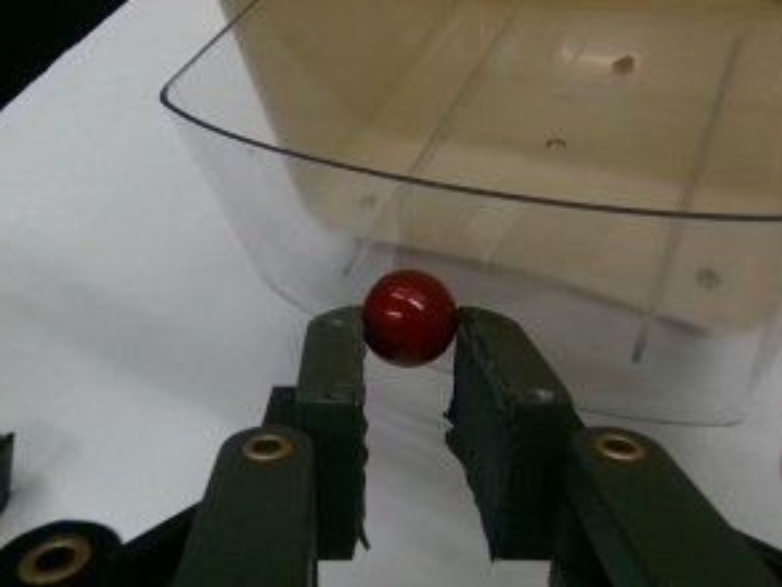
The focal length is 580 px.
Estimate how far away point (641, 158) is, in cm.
18.6
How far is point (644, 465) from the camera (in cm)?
6.7
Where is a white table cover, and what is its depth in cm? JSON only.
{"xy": [65, 268], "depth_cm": 22.0}
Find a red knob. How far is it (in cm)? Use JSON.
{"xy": [409, 316], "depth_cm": 9.7}
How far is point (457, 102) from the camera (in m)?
0.22
